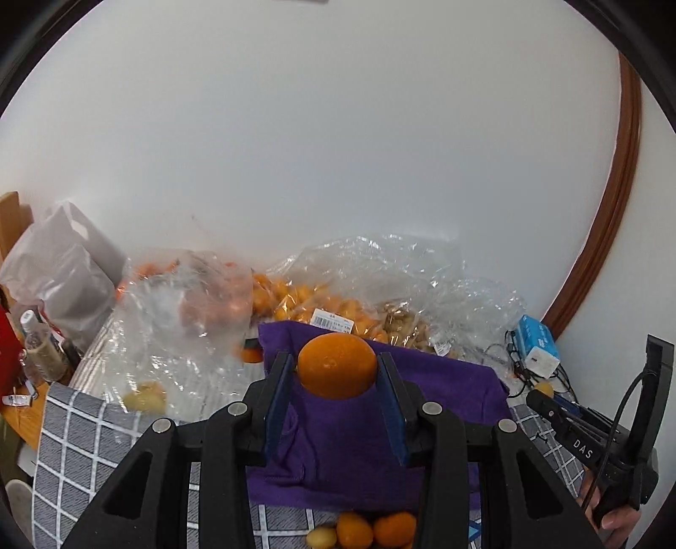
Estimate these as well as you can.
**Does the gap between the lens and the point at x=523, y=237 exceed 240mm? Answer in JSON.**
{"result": true}

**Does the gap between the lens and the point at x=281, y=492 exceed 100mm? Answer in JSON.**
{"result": true}

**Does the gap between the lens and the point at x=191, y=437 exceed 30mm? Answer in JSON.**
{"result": true}

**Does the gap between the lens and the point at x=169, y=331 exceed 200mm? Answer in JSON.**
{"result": true}

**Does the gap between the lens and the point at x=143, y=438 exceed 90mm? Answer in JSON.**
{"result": false}

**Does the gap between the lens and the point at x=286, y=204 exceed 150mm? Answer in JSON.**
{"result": true}

